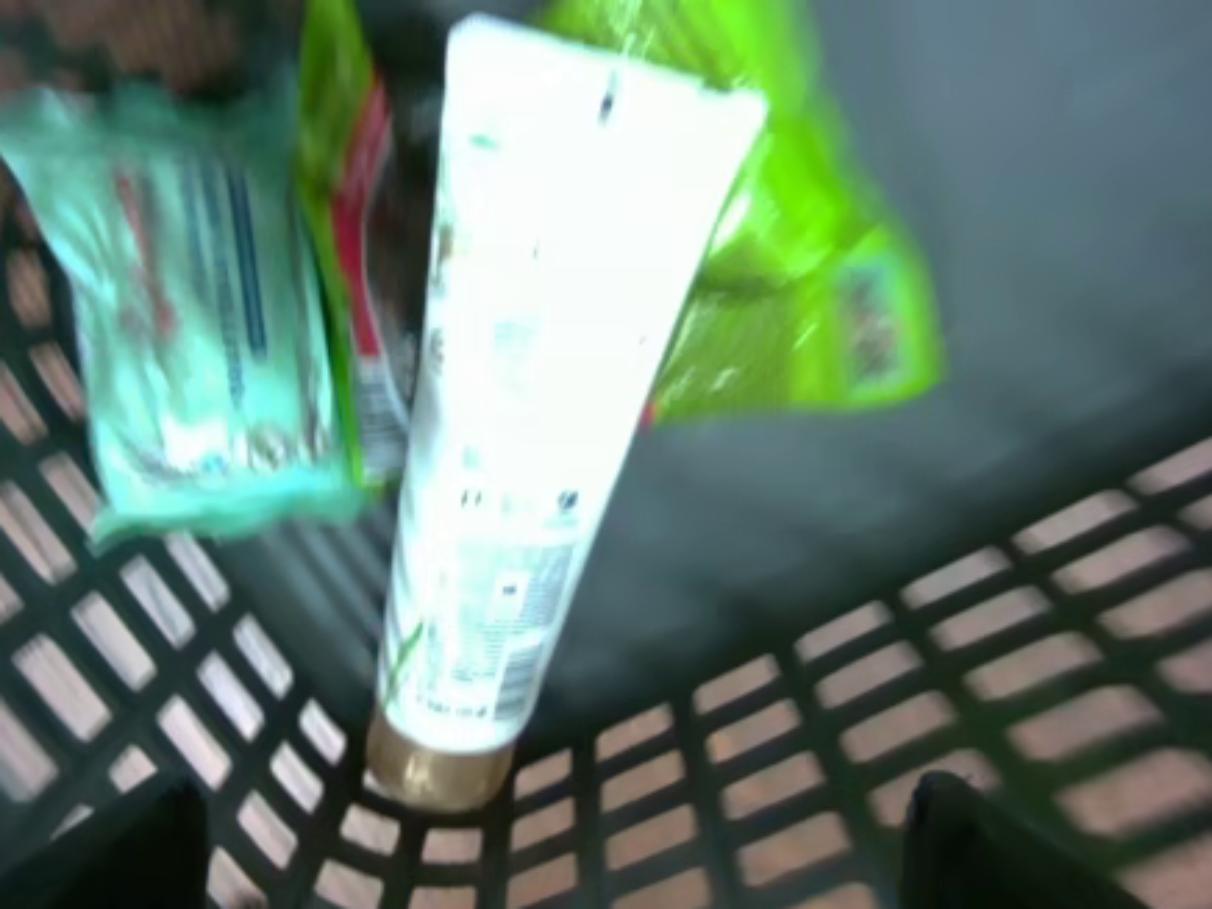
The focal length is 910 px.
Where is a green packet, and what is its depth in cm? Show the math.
Position in the image: (154, 176)
Endpoints: (135, 88), (219, 536)
Size in the image = sqrt((219 - 135)**2 + (536 - 88)**2) = 456 px
Real size ~ 12.0 cm
Distance = focal length * real size / size in the image = 910 * 12.0 / 456 = 23.9 cm
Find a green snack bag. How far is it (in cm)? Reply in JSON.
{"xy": [807, 332], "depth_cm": 24.5}
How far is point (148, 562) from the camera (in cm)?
26.1
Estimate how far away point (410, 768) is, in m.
0.275
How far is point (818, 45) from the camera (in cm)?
24.5
